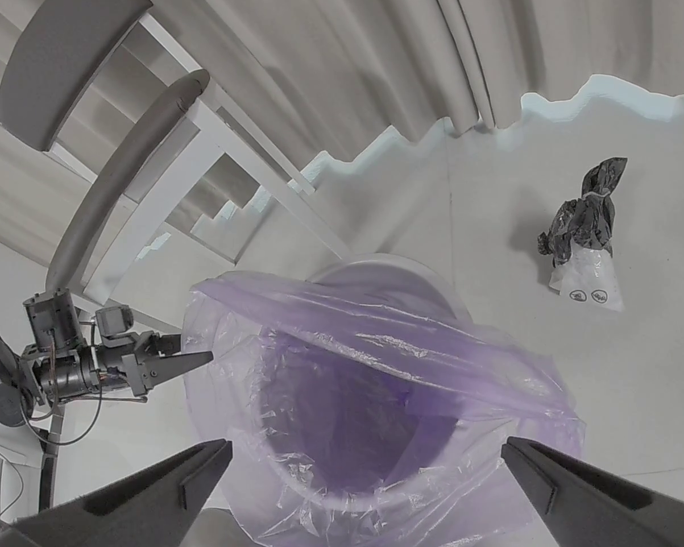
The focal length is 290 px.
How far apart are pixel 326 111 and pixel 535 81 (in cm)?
47.4

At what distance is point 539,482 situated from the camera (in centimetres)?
5.9

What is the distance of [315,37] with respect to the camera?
21.36 inches

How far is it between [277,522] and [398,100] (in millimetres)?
717

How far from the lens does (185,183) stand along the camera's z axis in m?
0.345

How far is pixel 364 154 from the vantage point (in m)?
0.796

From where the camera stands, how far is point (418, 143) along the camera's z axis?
704 mm

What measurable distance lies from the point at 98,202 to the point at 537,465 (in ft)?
1.446

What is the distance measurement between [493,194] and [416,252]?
0.189 m

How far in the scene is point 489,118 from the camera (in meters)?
0.537

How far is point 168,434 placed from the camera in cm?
73.4

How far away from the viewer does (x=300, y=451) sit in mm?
238

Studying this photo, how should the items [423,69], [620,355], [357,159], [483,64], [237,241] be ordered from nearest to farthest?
1. [620,355]
2. [483,64]
3. [423,69]
4. [357,159]
5. [237,241]

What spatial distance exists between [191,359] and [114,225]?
0.217 metres

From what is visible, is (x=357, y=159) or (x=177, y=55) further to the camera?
(x=357, y=159)

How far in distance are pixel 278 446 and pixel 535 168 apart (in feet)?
2.037

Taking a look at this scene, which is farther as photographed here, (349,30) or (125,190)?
(349,30)

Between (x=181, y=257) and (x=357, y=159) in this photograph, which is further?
(x=181, y=257)

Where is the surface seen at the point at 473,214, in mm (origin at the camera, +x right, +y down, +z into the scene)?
(246, -115, 519)

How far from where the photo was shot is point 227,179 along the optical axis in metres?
0.907

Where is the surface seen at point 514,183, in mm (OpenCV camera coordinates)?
(327, -179, 502)

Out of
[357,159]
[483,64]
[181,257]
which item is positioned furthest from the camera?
[181,257]

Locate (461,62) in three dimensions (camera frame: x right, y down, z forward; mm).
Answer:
(221, -409, 473)
